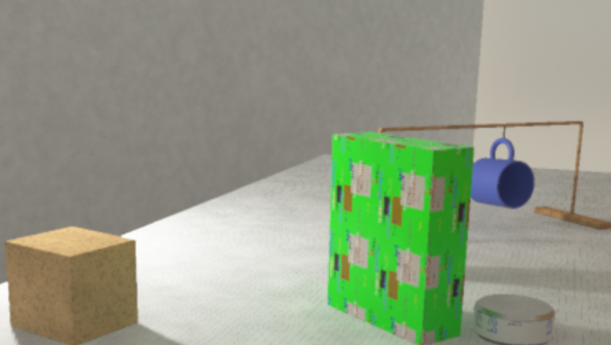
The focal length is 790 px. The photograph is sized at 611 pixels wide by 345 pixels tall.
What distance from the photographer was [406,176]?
2.691ft

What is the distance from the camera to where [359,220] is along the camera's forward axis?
88.6 centimetres

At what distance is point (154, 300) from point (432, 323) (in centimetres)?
34.2

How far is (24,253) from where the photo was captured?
2.671 feet

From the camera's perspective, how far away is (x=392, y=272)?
2.779ft

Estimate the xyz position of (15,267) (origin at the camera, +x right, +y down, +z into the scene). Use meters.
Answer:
(-0.310, 0.101, 0.825)

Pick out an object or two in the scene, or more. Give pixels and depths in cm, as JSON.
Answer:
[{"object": "mug", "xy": [509, 183], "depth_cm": 141.3}, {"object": "box", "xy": [72, 283], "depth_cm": 78.0}]

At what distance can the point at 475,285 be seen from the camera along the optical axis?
3.437ft

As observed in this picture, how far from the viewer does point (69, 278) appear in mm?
779

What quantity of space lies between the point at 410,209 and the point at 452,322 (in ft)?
0.44

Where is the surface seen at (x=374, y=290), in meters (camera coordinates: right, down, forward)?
(0.078, 0.132, 0.873)

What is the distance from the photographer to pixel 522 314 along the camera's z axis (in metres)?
0.83

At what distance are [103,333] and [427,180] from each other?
0.38 meters

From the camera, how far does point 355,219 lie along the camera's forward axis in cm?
89.2

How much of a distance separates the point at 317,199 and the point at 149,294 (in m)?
0.70
